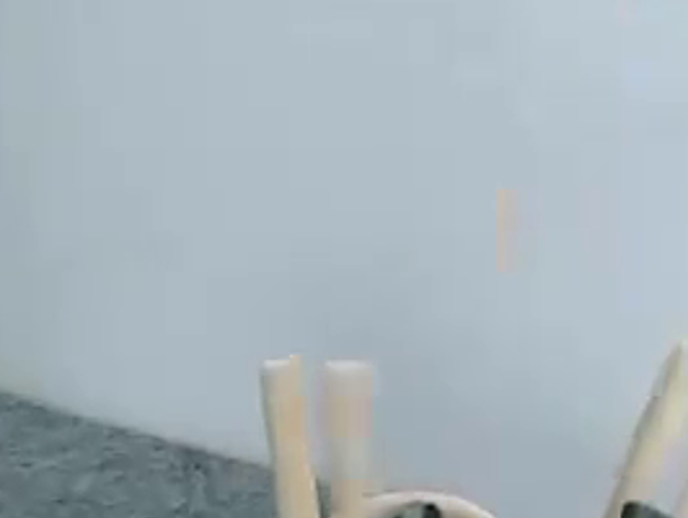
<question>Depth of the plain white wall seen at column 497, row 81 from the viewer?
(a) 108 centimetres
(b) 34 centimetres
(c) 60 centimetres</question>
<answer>b</answer>
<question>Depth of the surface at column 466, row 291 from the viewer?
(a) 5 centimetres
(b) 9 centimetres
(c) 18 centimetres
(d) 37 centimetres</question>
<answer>d</answer>
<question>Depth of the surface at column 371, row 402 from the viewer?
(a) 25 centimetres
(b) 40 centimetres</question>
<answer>b</answer>
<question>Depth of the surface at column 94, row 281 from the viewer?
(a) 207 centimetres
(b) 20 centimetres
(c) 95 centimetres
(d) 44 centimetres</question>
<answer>d</answer>
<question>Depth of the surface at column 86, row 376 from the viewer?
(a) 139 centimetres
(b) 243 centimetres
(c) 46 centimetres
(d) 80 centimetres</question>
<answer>c</answer>
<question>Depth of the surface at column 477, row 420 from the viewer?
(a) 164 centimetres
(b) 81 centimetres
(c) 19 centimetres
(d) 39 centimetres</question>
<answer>d</answer>
